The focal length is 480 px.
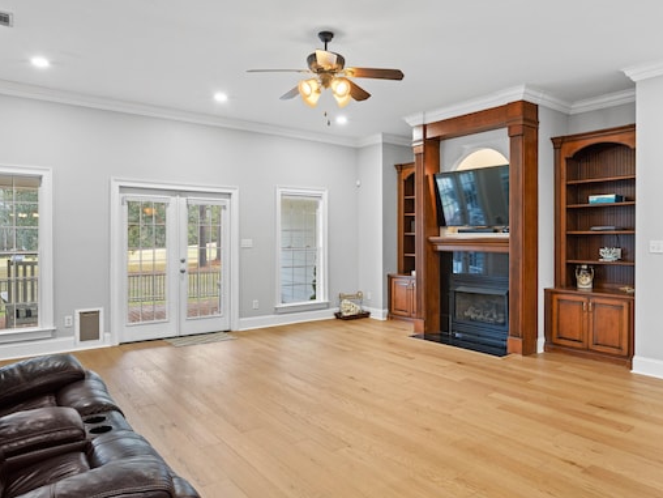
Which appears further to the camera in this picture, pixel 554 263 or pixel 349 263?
pixel 349 263

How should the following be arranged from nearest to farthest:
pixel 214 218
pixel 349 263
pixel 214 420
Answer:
1. pixel 214 420
2. pixel 214 218
3. pixel 349 263

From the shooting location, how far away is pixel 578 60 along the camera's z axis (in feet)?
15.0

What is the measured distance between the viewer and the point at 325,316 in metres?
8.07

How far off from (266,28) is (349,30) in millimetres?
675

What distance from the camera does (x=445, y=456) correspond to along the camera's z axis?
9.81 feet

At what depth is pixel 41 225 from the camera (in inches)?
225

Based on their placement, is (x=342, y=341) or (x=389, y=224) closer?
(x=342, y=341)

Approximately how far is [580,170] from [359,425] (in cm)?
445

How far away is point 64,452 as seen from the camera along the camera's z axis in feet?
6.46

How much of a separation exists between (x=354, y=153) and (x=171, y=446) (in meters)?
6.16

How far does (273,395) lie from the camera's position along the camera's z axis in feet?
13.9

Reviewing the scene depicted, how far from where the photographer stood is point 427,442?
3.21 meters

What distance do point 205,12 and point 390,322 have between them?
17.6 ft

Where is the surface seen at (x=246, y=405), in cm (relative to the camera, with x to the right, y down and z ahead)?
(-70, 128, 398)

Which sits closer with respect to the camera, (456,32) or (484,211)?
(456,32)

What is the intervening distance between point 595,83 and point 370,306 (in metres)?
4.72

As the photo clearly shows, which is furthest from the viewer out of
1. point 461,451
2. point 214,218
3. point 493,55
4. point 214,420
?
point 214,218

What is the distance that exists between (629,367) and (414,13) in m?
4.08

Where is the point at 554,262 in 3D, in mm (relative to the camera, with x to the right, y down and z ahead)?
(2754, 162, 5860)

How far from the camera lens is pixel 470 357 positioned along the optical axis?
5.45 metres

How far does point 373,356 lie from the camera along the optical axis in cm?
558

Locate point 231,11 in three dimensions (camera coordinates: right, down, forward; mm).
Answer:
(-754, -1802, 3725)
